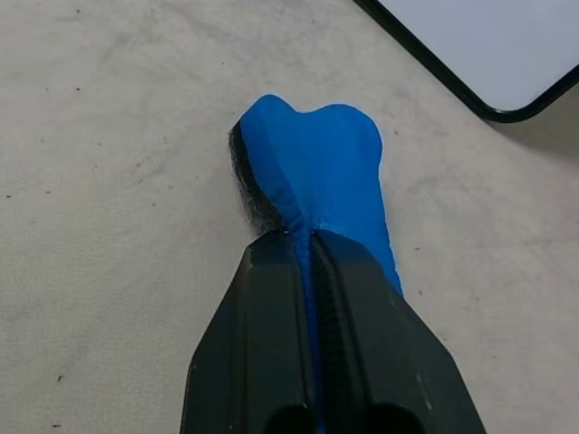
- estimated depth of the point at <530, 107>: 18.1 centimeters
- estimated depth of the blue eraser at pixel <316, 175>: 11.2 centimeters
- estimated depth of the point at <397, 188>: 15.6 centimeters
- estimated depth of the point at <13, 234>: 9.8 centimeters
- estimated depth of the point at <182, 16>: 15.4 centimeters
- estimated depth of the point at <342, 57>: 17.7 centimeters
